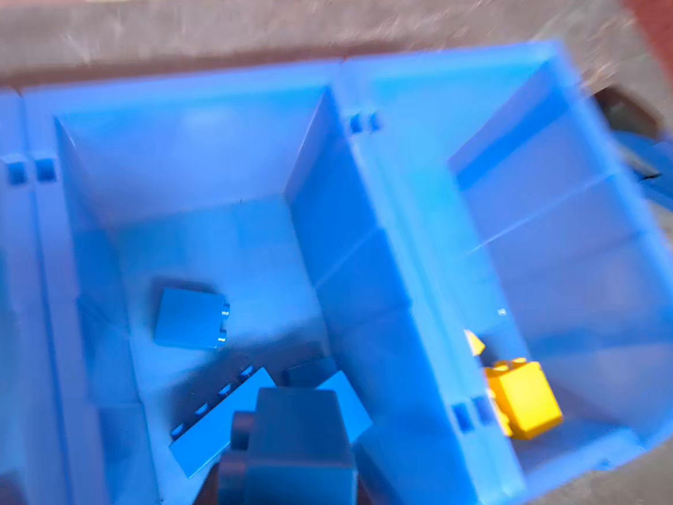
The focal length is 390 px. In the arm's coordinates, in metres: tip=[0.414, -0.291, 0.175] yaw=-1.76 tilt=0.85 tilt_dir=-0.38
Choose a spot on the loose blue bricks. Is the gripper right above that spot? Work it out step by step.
Loose blue bricks: pixel (190, 318)
Spot straight below the gripper: (282, 478)
Offset right in the picture ≈ -0.029 m
Offset up in the picture ≈ 0.066 m
Picture right, in the arm's axes = (cos(yaw), sin(yaw)) = (cos(-1.76), sin(-1.76)) = (-0.188, -0.982)
Picture up, in the arm's axes = (-sin(yaw), cos(yaw)) = (0.982, -0.188)
Move = offset right × picture right + offset up × picture up = -0.029 × (-0.188, -0.982) + 0.066 × (0.982, -0.188) = (0.070, 0.016) m
Target = tip + move = (0.414, -0.291) + (0.070, 0.016) = (0.484, -0.275) m
Length of the move = √(0.070² + 0.016²) = 0.072 m
Lined up (within 0.02 m)? 0.072 ≥ 0.02, so no
